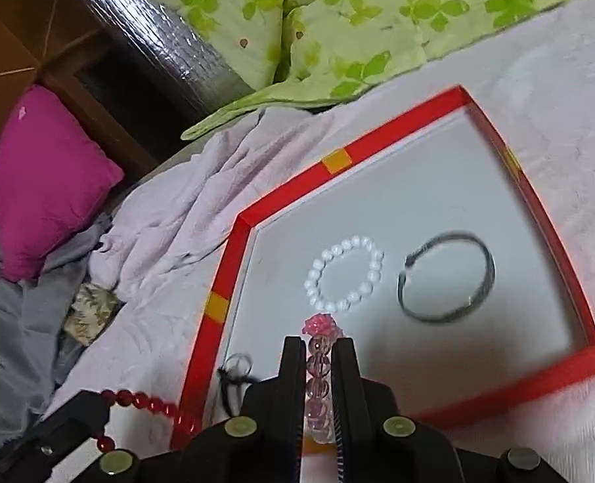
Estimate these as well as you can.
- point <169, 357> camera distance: 396 millimeters
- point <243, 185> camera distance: 531 millimeters
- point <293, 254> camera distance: 357 millimeters
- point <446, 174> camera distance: 289 millimeters
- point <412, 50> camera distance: 506 millimeters
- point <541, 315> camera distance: 175 millimeters
